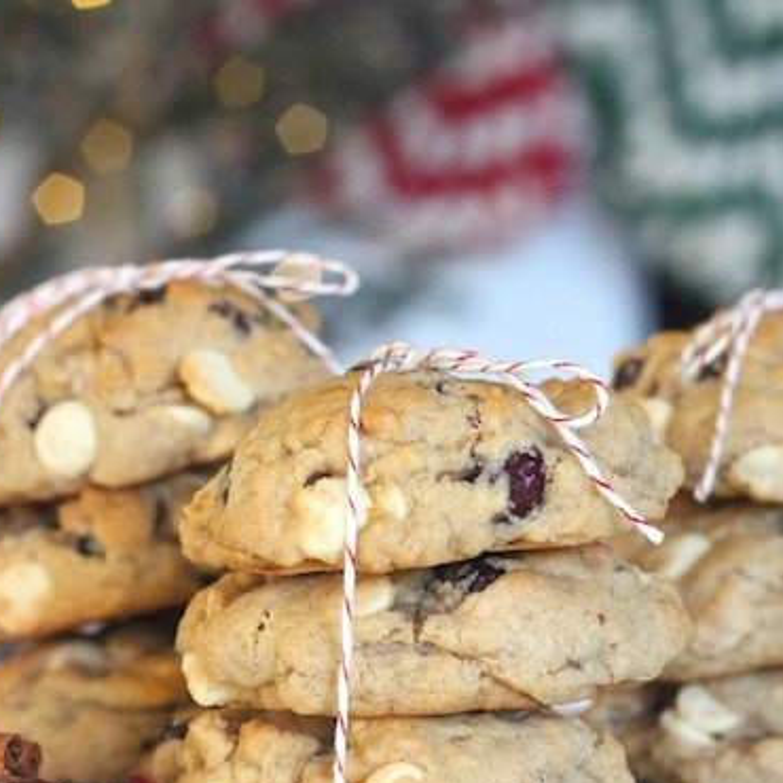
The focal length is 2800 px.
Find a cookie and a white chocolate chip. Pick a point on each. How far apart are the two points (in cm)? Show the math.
Cookie: pixel (432, 638), depth ≈ 39.1 cm
White chocolate chip: pixel (773, 472), depth ≈ 44.7 cm
Gap across the image ≈ 5.9 cm
Depth gap = 44.7 - 39.1 = 5.6 cm
Distance = sqrt(gap across the image^2 + depth gap^2) = sqrt(5.9^2 + 5.6^2) = 8.1 cm
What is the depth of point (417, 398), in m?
0.40
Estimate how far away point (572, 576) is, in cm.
40.3
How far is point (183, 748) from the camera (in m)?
0.42
